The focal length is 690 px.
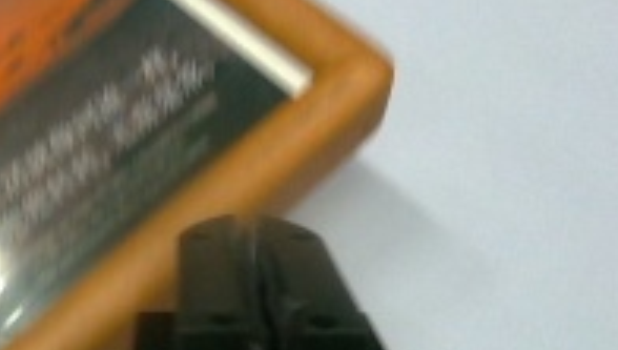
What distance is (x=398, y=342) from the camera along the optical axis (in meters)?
0.19

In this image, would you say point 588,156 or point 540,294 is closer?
point 540,294

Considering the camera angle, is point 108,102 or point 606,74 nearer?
point 108,102

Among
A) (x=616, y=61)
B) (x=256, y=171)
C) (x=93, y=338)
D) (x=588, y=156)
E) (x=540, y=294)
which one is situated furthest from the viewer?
(x=616, y=61)

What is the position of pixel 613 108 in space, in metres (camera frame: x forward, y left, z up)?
(0.269, -0.104, 0.022)

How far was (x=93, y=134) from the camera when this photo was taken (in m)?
0.15

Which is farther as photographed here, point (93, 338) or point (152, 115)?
point (152, 115)

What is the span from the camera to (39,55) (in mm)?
163

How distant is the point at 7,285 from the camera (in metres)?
0.14

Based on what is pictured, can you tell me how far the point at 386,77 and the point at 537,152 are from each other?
10.4cm

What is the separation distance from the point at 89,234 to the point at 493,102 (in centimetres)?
16.3

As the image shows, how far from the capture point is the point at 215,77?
16.0 centimetres

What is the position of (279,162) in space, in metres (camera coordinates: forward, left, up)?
(0.147, 0.007, 0.003)

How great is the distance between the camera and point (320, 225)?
0.21 m

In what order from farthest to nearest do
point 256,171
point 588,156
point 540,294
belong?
point 588,156, point 540,294, point 256,171

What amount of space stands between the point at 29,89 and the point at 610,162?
189mm

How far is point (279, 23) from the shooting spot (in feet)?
0.54

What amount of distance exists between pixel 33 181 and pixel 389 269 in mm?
104

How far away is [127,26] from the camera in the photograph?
0.17 metres

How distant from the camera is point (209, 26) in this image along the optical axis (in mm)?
167

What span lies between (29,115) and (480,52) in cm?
17.6

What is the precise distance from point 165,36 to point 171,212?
0.05m

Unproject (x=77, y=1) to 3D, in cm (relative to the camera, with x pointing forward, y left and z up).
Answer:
(17.0, 5.8, 4.4)
